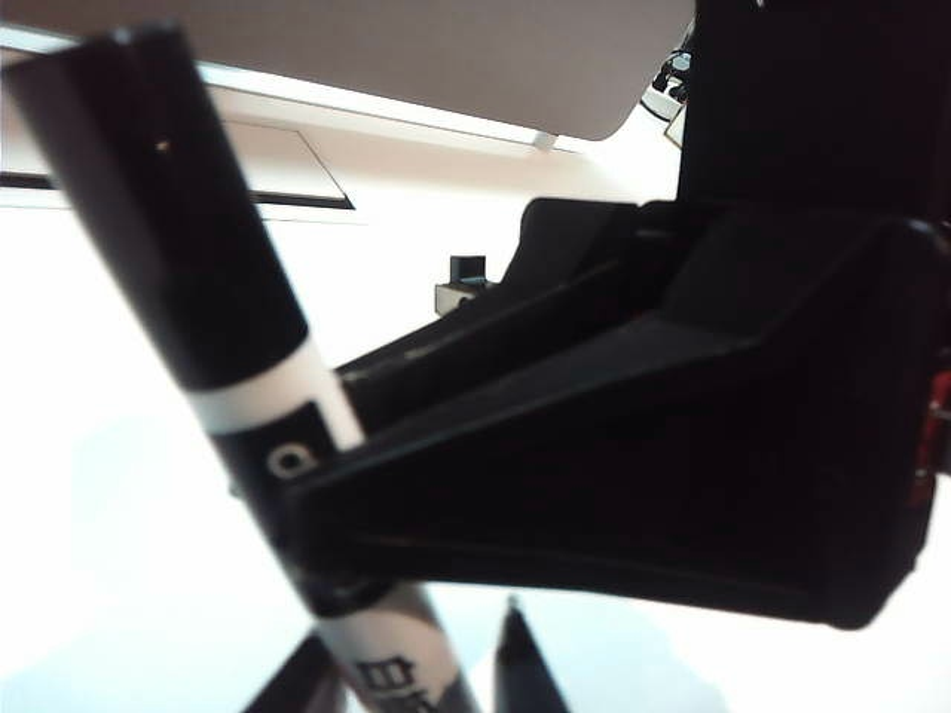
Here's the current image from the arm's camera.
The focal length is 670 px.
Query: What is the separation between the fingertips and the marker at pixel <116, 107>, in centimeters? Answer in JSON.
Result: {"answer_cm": 7.4}
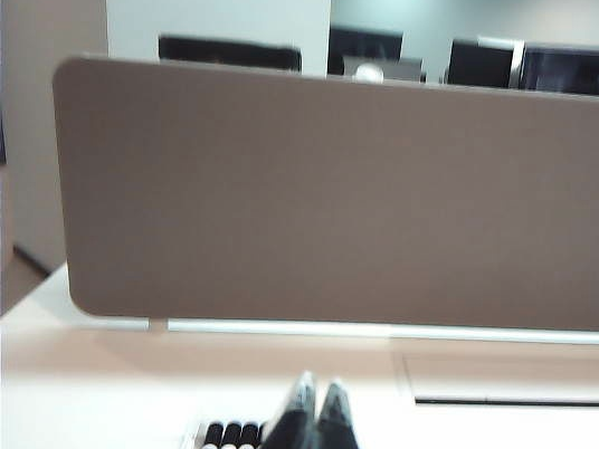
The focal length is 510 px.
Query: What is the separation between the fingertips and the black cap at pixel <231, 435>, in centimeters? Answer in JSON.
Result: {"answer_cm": 43.5}
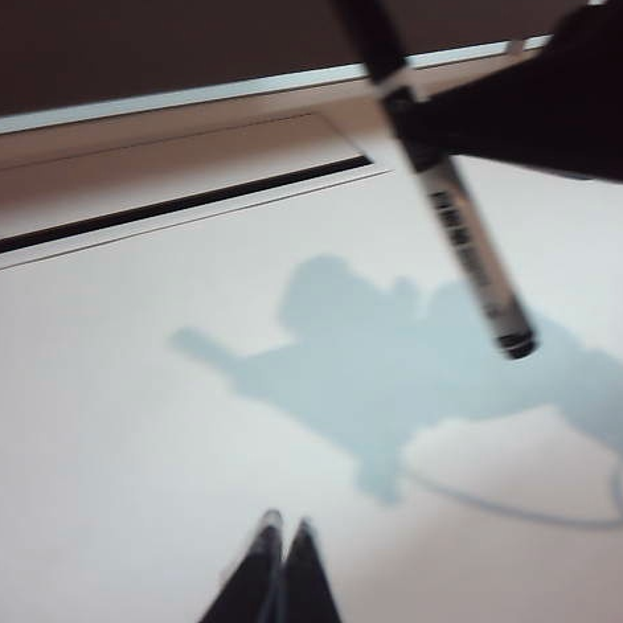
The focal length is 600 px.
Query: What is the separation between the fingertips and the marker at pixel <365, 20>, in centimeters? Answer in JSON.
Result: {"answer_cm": 16.1}
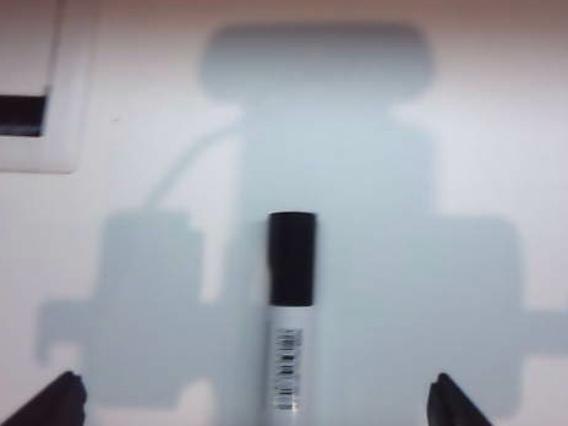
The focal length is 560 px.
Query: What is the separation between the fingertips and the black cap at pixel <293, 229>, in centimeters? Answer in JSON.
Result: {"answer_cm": 9.1}
